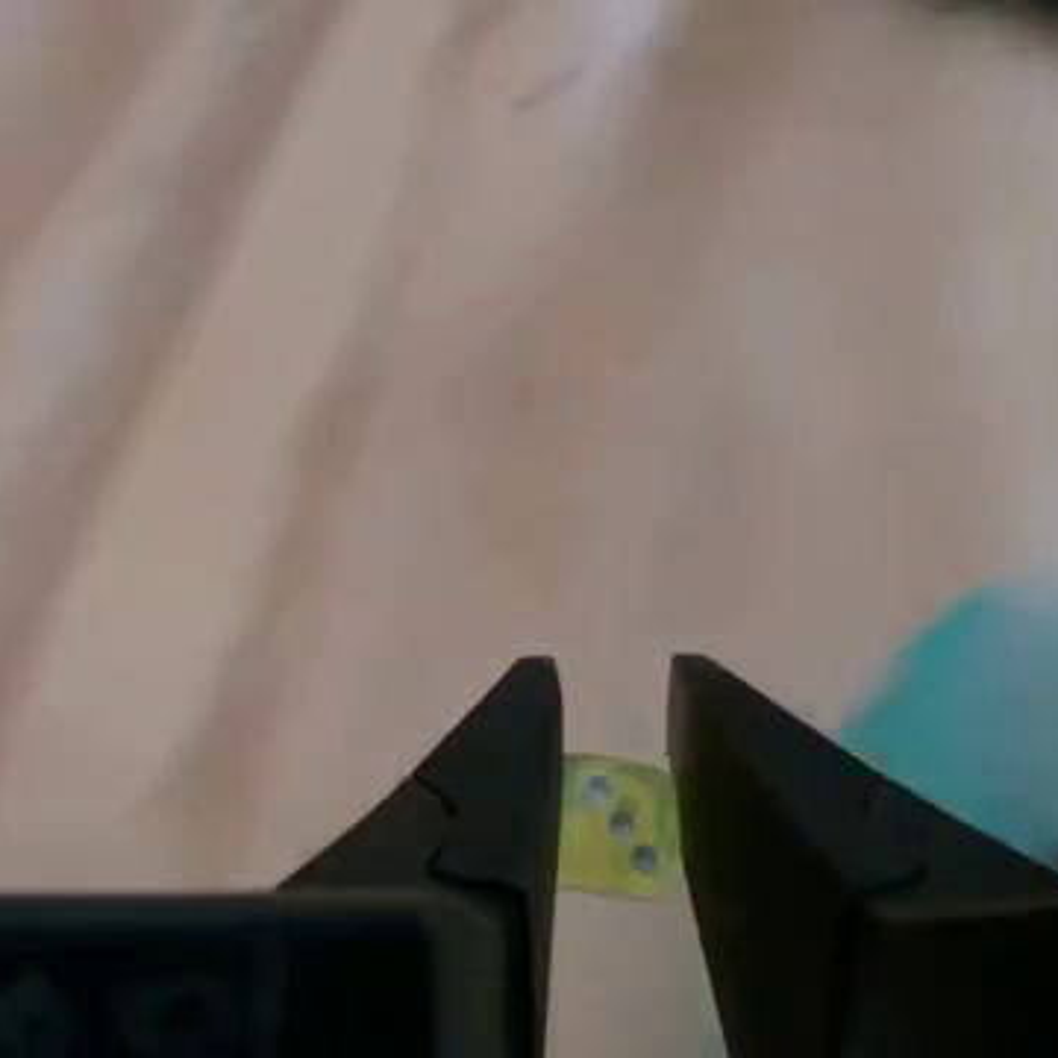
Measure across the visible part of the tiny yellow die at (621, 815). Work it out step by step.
True span ~ 2.6 cm
Endpoints: (618, 894), (624, 759)
Apparent span = sqrt((624 - 618)**2 + (894 - 759)**2) = 135 px
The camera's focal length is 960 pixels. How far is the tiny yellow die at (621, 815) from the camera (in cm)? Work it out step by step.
Depth = focal length * true span / apparent span = 960 * 2.6 / 135 = 18.5 cm
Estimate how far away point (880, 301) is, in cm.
28.8
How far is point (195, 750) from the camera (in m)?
0.17
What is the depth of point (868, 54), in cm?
35.9
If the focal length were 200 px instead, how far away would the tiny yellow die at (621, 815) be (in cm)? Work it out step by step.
Depth = focal length * true span / apparent span = 200 * 2.6 / 135 = 3.9 cm
